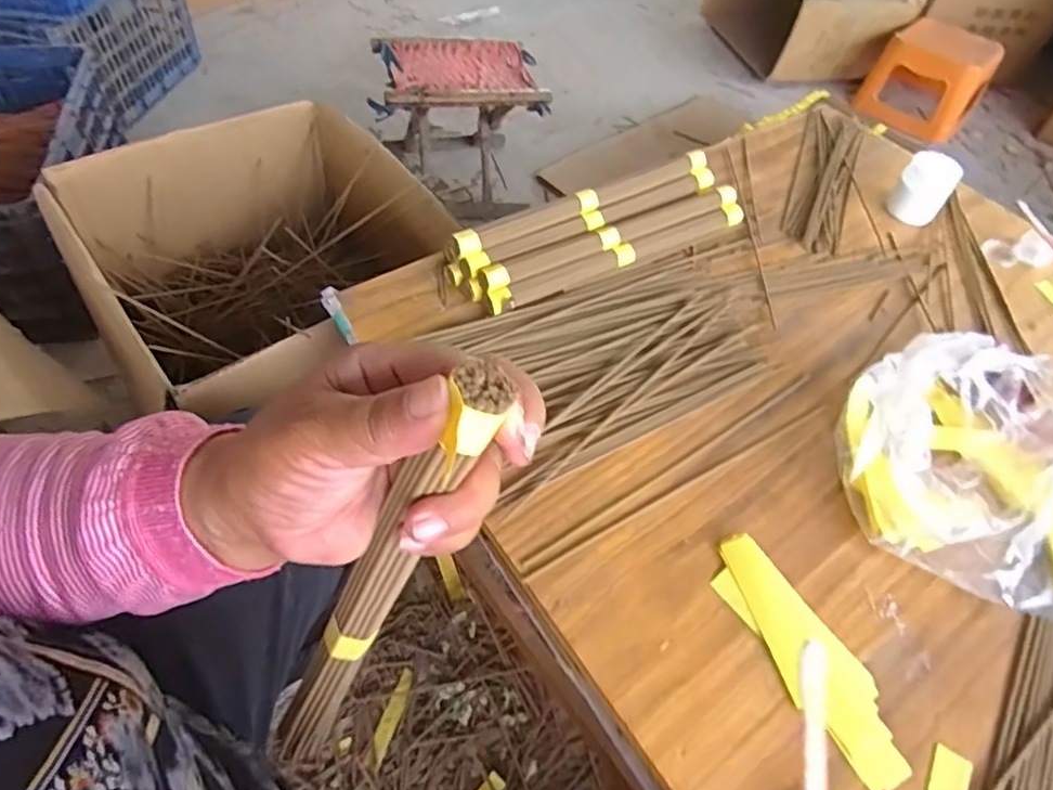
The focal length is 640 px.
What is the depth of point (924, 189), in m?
0.728
